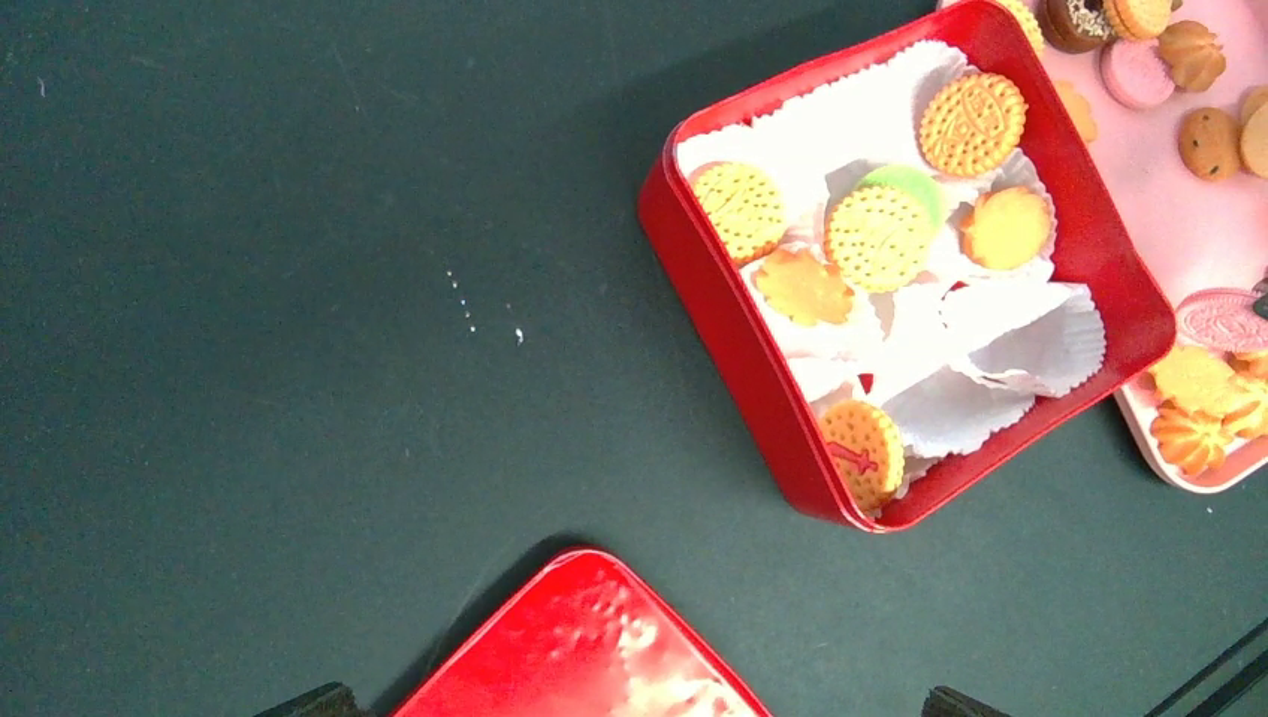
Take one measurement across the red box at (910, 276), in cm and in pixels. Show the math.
Physical size: about 18.7 cm
Opposite edges: (799, 65), (1007, 459)
Size in the image = sqrt((1007 - 799)^2 + (459 - 65)^2) = 446 px
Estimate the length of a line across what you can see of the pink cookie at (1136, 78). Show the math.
Physical size: about 4.2 cm
Opposite edges: (1120, 39), (1149, 107)
Size in the image = sqrt((1149 - 1120)^2 + (107 - 39)^2) = 74 px
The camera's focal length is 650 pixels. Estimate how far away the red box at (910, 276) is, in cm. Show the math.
Distance from the camera = focal length * physical size / size in the image = 650 * 18.7 / 446 = 27.3 cm
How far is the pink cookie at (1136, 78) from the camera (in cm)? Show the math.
Distance from the camera = focal length * physical size / size in the image = 650 * 4.2 / 74 = 36.9 cm
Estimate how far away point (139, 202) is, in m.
0.27
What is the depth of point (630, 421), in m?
0.29
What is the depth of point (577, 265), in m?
0.30
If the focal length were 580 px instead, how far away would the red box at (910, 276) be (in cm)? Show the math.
Distance from the camera = focal length * physical size / size in the image = 580 * 18.7 / 446 = 24.3 cm
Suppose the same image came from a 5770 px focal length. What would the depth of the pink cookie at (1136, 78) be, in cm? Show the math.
Distance from the camera = focal length * physical size / size in the image = 5770 * 4.2 / 74 = 327.5 cm
